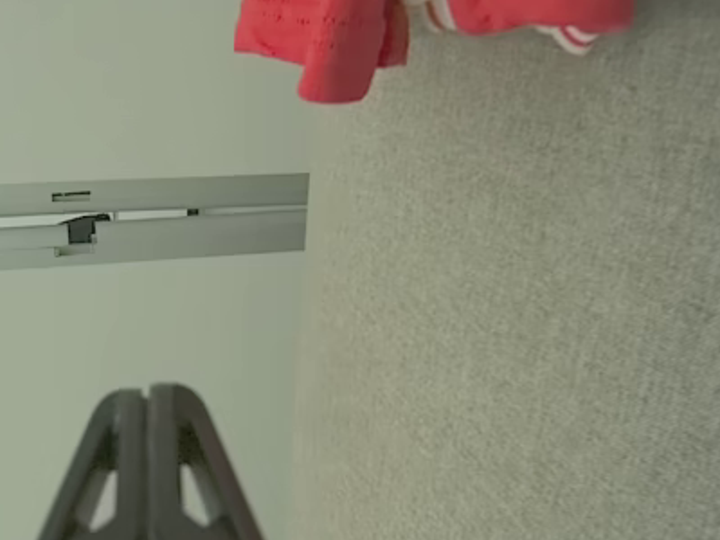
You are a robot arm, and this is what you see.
From the viewpoint of this shot, is the surface at [337, 216] under 30 inches away? Write 1 for yes and 0 for no.
1
Is the surface at [461, 227] further away from the camera than the surface at [616, 364]? Write 1 for yes and 0 for no.
1
From this vantage point, how far off is the surface at [674, 330]?
8.4 inches
I need to know which of the surface at [240, 144] and the surface at [380, 488] is farther from the camera.
the surface at [240, 144]
What distance is the surface at [173, 249] from the camera at?
32.0 inches
Please estimate how far the surface at [616, 364] lies from the surface at [337, 216].
8.2 inches
